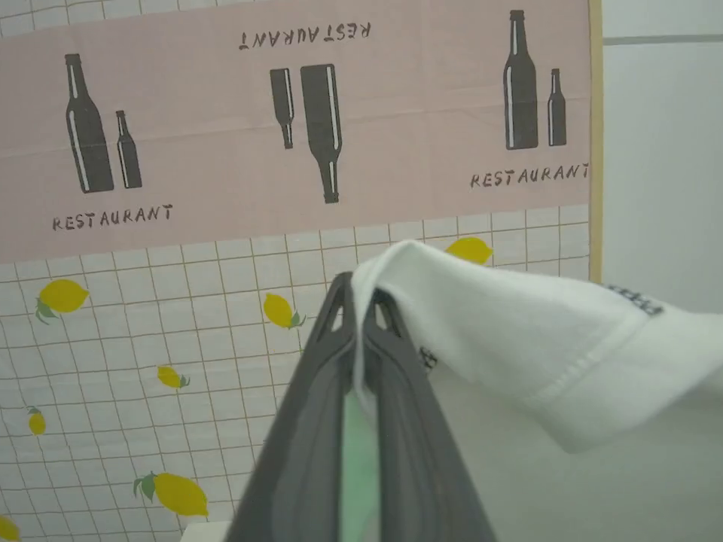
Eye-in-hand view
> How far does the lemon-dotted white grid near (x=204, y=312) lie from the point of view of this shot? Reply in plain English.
Its depth is about 21.5in.
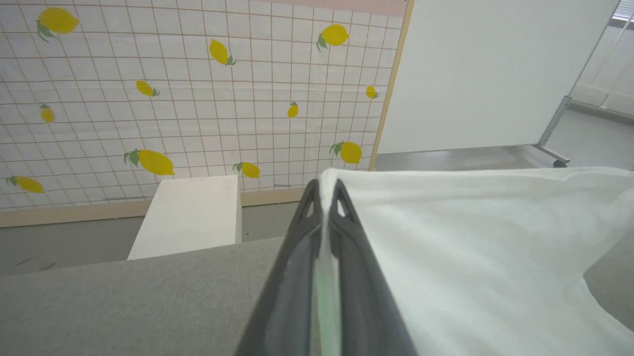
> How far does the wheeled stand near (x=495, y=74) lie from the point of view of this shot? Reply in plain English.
Its depth is about 40.3in.
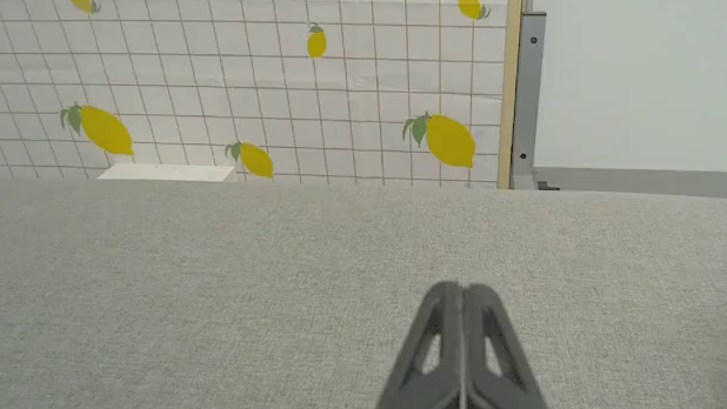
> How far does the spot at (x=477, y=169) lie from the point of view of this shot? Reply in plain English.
Its depth is about 38.2in.
